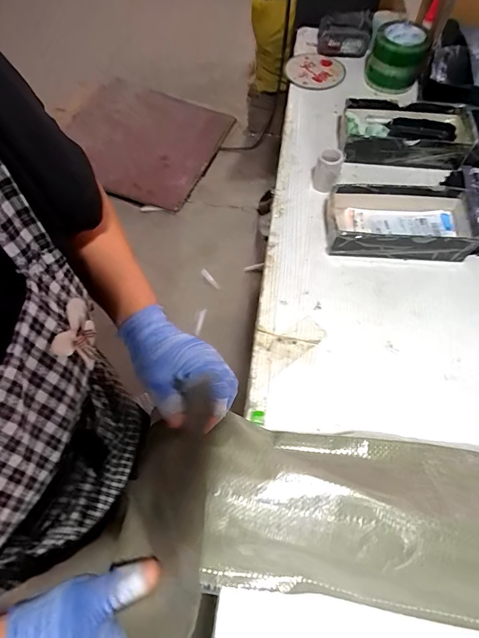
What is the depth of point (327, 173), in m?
0.612
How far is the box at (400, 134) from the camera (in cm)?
68.0
